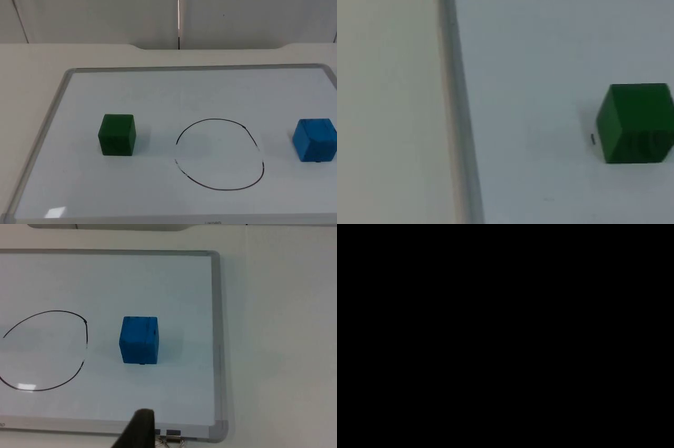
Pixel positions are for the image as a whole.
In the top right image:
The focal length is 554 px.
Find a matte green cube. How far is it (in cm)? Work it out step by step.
Pixel: (639, 123)
Endpoints: (639, 84), (639, 162)
Span in pixels = 162 - 84 = 78 px
Physical span ≈ 6.7 cm
Distance = focal length * physical span / span in pixels = 554 * 6.7 / 78 = 47.6 cm
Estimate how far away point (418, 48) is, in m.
0.559
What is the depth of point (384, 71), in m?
0.536
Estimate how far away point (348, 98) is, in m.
0.513
